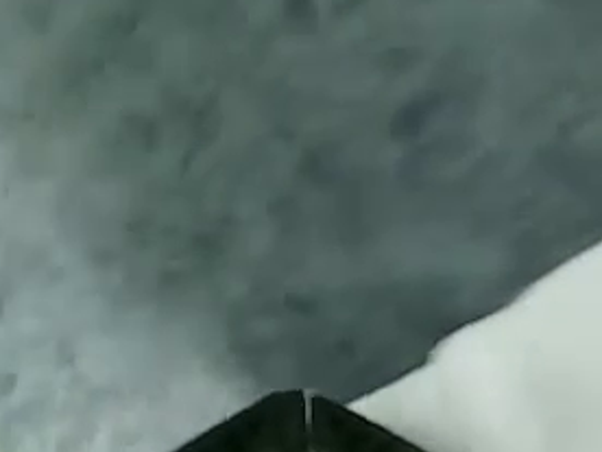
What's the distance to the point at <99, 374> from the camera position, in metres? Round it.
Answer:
0.13 m
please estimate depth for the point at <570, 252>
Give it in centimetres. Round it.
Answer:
12 cm
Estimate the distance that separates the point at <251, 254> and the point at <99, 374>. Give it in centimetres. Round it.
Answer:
3 cm
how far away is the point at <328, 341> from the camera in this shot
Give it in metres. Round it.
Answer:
0.13 m
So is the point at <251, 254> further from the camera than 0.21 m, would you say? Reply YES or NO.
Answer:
NO
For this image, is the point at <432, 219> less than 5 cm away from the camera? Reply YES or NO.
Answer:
NO
